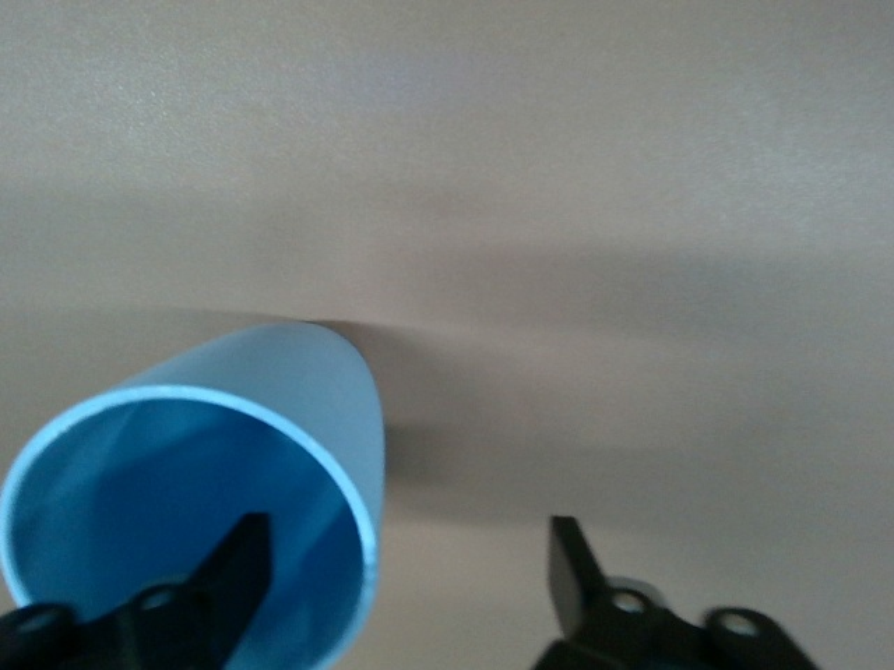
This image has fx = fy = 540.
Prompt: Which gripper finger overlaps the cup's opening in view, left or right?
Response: The left finger

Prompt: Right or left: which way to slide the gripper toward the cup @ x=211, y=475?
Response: Left.

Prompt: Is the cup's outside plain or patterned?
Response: Plain, no pattern

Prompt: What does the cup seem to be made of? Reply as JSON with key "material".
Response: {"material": "plastic"}

